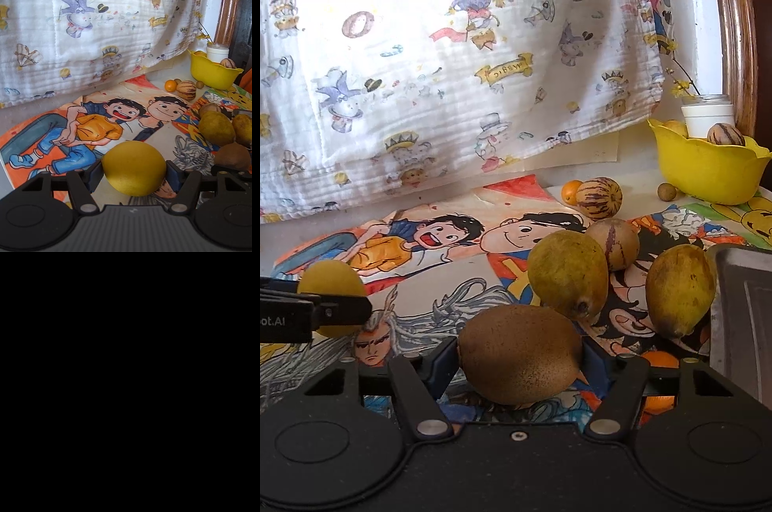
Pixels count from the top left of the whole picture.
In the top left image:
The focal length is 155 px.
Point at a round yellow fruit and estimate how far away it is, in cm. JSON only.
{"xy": [134, 168], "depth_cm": 12.7}
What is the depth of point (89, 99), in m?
0.292
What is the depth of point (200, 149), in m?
0.229
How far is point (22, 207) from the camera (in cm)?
4.6
